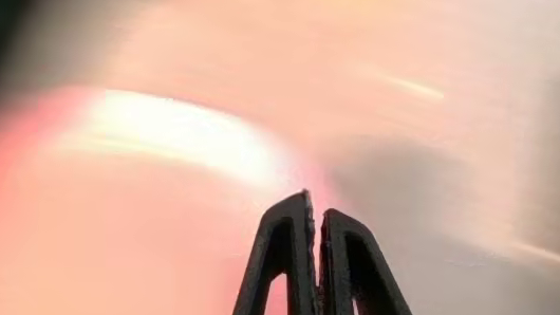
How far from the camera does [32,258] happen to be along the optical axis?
0.319 meters

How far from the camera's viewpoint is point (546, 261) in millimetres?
328

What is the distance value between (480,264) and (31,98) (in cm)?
23.9

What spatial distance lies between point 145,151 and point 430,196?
14.3 centimetres

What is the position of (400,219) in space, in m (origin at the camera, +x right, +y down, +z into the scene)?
(0.058, 0.031, 0.335)

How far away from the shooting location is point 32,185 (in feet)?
1.097

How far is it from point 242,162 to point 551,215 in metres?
0.152

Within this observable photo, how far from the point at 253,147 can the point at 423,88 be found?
9.4 cm

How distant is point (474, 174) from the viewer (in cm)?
34.6

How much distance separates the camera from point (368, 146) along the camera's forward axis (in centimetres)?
35.1

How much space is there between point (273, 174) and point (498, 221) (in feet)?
0.365

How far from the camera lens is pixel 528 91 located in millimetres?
369

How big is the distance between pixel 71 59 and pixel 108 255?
0.364 ft

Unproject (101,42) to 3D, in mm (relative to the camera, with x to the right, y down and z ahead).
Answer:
(-95, -60, 372)

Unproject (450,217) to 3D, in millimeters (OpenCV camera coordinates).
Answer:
(82, 30, 336)

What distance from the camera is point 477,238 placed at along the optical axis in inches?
13.06

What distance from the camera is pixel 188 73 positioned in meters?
0.366

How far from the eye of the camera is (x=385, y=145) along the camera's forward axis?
1.153ft
